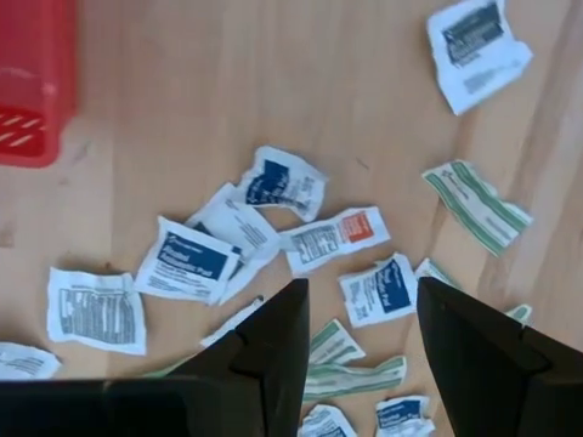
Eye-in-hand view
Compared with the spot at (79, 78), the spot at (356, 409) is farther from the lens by 8.7 centimetres.
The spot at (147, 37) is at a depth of 19.3 centimetres.
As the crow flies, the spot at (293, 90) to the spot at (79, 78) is 10.2 centimetres.
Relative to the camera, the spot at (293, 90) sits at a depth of 20.7 centimetres.
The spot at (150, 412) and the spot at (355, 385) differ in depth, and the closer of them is the spot at (150, 412).
